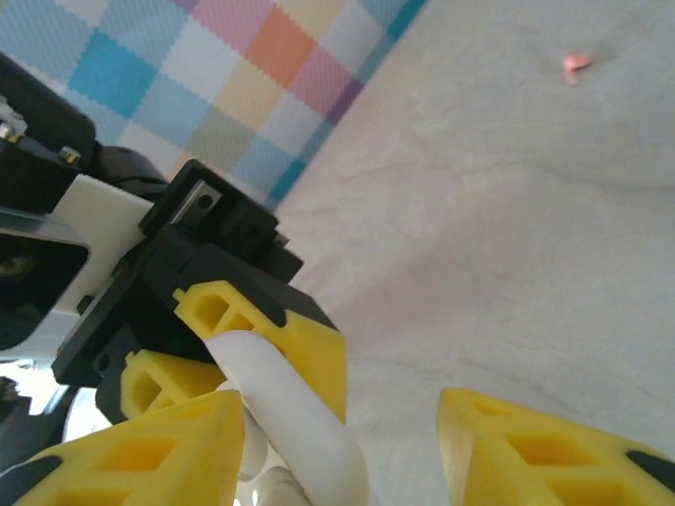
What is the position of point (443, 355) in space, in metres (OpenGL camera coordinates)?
(0.106, -0.097, -0.394)

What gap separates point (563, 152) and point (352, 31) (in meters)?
0.437

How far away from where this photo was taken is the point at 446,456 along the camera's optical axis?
0.087 m

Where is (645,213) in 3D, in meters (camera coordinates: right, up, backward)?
(0.241, 0.032, -0.316)

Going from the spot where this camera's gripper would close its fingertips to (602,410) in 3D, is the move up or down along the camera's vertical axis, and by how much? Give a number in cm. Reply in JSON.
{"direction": "down", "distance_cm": 7.6}

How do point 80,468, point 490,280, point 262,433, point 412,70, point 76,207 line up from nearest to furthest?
point 80,468
point 262,433
point 76,207
point 490,280
point 412,70

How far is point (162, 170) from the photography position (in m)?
0.672

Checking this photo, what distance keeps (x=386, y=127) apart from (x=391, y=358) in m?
0.323

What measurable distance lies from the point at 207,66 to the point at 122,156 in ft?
1.486

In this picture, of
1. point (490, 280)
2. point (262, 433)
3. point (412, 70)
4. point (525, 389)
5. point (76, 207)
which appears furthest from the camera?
point (412, 70)

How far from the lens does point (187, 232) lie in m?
0.151

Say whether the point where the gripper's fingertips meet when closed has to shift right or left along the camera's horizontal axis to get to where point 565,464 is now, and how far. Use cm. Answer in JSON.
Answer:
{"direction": "right", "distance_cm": 3.7}

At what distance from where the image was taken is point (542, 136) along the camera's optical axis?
401mm

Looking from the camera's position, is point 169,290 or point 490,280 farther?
point 490,280

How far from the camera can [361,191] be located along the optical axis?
569 mm

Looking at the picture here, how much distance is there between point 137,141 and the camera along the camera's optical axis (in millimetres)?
633

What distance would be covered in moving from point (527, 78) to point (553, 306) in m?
0.251

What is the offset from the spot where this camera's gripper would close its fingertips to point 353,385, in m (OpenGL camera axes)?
(0.022, -0.110, -0.366)

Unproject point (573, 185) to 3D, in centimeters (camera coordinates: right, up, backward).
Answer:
(21.3, 6.1, -36.3)

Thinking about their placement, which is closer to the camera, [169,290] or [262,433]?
[262,433]

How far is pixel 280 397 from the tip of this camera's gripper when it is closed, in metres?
0.015

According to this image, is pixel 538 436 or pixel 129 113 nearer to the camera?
pixel 538 436

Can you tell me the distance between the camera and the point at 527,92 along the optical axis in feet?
1.416

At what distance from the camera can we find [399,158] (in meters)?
0.538

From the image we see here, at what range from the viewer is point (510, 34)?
477 mm

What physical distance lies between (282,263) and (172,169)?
0.561 metres
